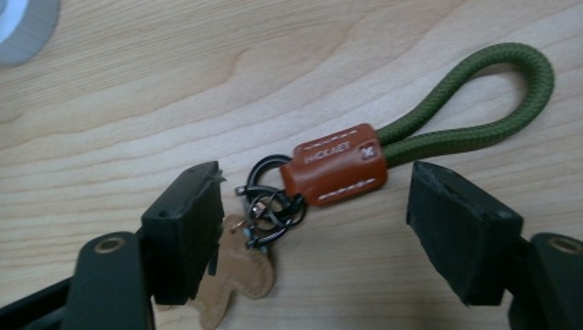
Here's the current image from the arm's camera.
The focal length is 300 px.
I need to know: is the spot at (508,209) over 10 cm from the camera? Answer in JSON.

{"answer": false}

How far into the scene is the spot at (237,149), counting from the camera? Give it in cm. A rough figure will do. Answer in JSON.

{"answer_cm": 14}

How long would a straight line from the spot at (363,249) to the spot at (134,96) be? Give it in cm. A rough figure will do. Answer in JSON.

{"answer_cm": 13}

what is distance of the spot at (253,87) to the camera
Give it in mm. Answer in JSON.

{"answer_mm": 136}

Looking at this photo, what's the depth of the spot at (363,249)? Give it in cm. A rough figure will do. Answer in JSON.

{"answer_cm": 12}

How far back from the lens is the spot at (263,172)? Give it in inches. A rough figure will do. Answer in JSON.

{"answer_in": 5}

